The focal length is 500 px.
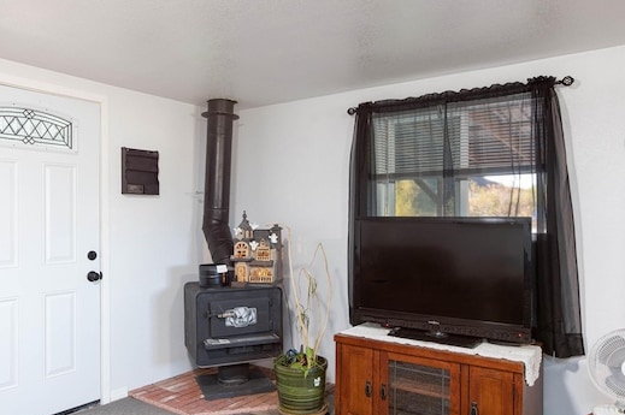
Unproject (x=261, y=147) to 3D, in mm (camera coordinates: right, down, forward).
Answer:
(-431, -512, 4222)

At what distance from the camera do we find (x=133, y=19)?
235cm

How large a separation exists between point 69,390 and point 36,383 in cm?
23

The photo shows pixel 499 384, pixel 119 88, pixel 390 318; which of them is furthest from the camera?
pixel 119 88

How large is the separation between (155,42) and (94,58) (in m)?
0.52

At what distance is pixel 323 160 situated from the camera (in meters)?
3.85

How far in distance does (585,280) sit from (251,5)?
2.33m

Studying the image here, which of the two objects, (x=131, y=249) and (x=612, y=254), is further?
(x=131, y=249)

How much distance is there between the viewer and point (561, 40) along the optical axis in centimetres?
265

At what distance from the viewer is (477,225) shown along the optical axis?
278 cm

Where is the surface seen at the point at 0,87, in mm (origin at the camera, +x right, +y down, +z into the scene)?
(-1866, -720, 2956)

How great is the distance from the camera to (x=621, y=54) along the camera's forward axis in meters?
2.73

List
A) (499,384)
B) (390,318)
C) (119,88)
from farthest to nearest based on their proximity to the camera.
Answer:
(119,88), (390,318), (499,384)

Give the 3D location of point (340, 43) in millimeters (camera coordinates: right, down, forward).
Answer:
(149, -885, 2699)

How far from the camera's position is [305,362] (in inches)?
128

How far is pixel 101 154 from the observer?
11.4 feet

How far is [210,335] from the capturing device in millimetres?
3517

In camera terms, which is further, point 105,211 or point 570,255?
point 105,211

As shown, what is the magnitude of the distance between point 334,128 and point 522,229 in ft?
5.43

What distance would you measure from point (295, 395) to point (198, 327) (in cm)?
86

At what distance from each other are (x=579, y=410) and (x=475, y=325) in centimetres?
81

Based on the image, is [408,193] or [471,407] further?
[408,193]

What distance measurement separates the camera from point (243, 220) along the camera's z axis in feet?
12.4
